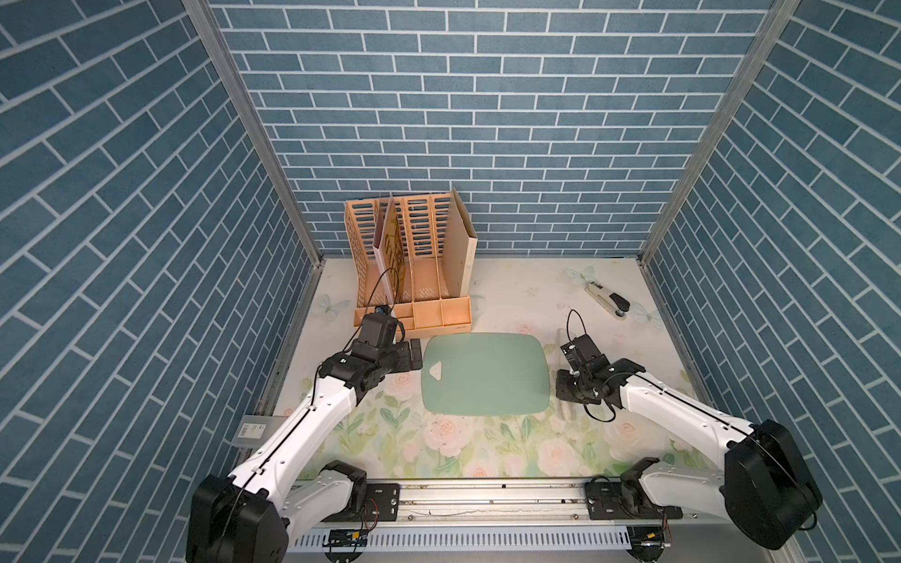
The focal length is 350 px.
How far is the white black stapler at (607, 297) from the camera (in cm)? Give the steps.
Physical size ≈ 14.7 cm
Opposite edges: (588, 282), (626, 312)
Size in pixels = √((626 − 588)² + (312 − 282)²) = 48 px
Distance = focal length × physical size / size in pixels = 350 × 14.7 / 48 = 107.2 cm
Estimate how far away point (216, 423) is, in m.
0.775
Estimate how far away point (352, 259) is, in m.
1.006
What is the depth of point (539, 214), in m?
1.129
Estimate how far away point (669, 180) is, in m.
1.046
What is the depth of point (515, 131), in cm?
92.0
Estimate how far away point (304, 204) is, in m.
1.106
